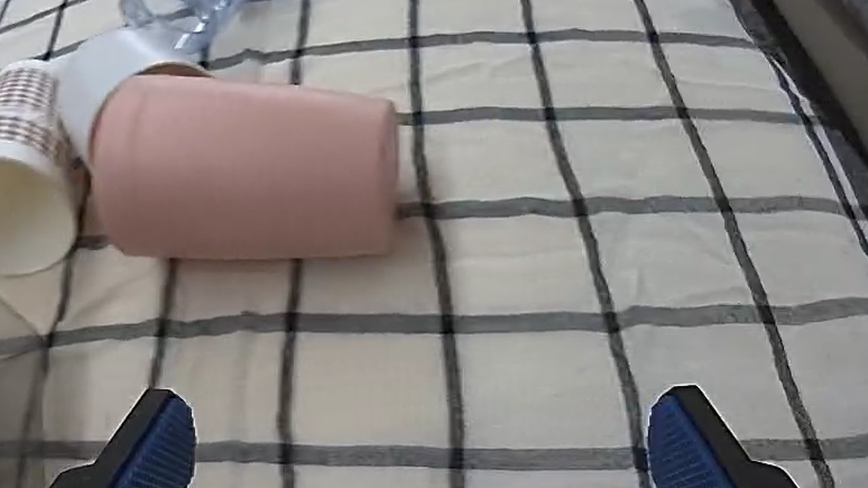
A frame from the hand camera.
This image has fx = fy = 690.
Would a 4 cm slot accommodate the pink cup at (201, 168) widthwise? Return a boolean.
false
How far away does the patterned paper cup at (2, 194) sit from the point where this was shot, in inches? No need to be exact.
Roughly 10 in.
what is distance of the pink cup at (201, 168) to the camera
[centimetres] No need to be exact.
Around 23 cm.
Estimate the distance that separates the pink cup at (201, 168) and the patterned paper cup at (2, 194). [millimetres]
It's about 105 mm.
